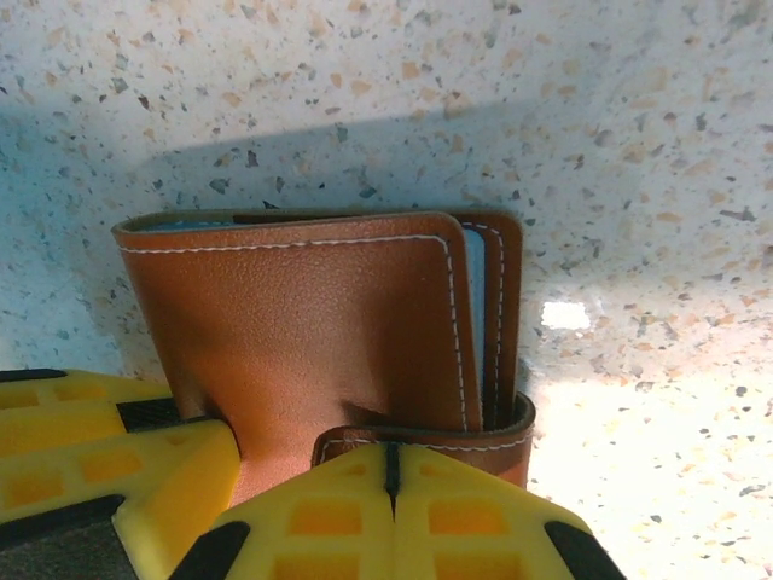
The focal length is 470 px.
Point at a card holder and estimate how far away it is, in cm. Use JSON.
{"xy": [298, 325], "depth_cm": 8.7}
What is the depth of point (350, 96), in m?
0.09
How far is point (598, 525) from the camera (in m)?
0.12
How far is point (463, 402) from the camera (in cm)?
8.7
